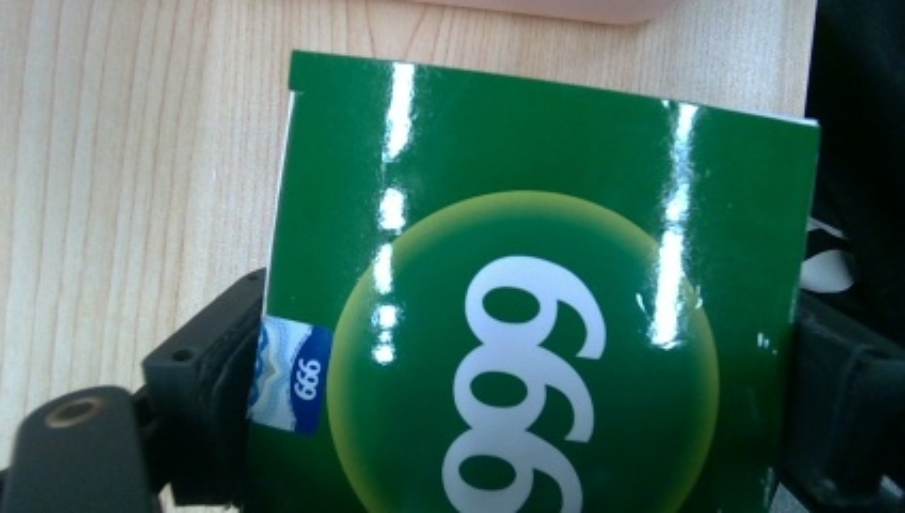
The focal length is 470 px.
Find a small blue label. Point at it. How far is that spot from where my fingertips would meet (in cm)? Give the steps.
Where the fingertips would meet: pixel (492, 287), depth ≈ 11.4 cm
Small blue label: pixel (293, 343), depth ≈ 6.6 cm
Forward = object depth − fingertip depth = 6.6 − 11.4 = -4.8 cm
Right of the fingertips ≈ -3.2 cm
Down from the fingertips ≈ 0.5 cm
Total distance = √(forward² + right² + down²) = √((-4.8)² + (-3.2)² + 0.5²) = 5.8 cm
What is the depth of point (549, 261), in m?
0.06
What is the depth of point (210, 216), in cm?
14.4
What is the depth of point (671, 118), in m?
0.06
